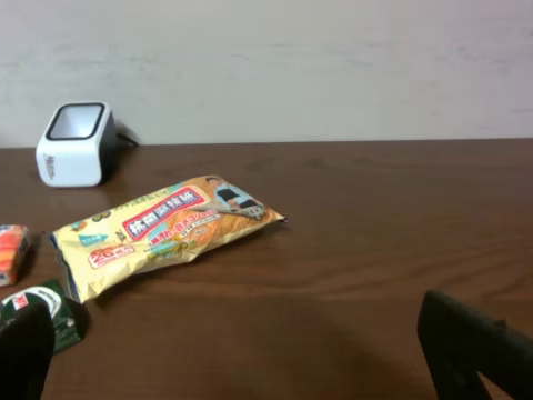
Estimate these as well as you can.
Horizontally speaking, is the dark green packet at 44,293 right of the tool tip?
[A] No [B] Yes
[A] No
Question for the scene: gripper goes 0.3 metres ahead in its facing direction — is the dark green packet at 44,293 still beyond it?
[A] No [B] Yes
[A] No
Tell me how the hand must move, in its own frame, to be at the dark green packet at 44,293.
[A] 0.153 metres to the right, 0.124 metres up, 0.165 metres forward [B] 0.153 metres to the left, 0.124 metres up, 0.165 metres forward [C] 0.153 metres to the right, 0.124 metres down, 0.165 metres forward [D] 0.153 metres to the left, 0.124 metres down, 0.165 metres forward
[D] 0.153 metres to the left, 0.124 metres down, 0.165 metres forward
